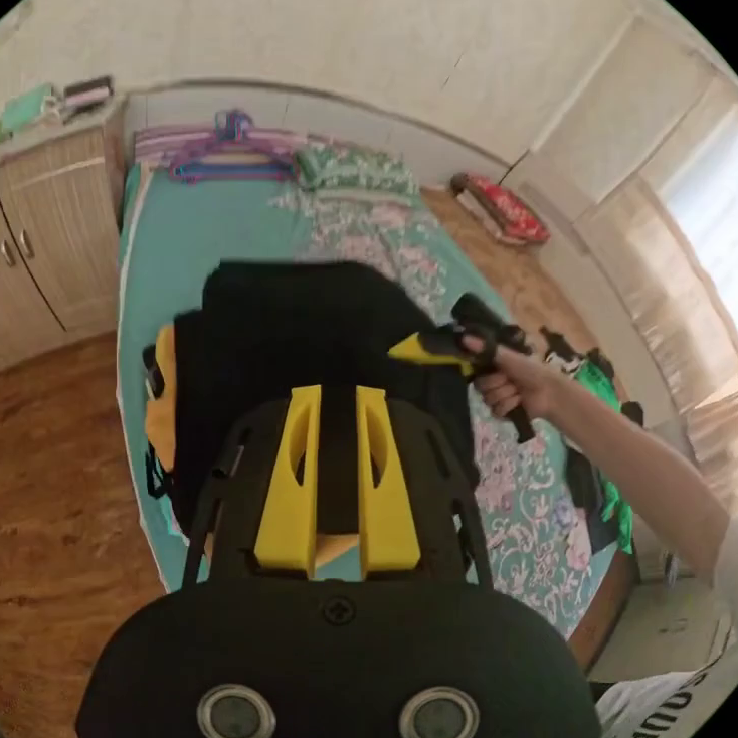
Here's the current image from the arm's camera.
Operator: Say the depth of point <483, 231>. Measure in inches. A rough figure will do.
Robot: Approximately 51in.
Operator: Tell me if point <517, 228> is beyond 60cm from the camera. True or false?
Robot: True.
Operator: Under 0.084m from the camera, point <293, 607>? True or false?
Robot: True.
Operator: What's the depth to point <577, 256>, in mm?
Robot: Approximately 1357mm.
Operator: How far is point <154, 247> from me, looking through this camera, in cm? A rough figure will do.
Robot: Approximately 50cm.
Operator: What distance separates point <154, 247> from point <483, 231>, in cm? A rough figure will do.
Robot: Approximately 140cm.
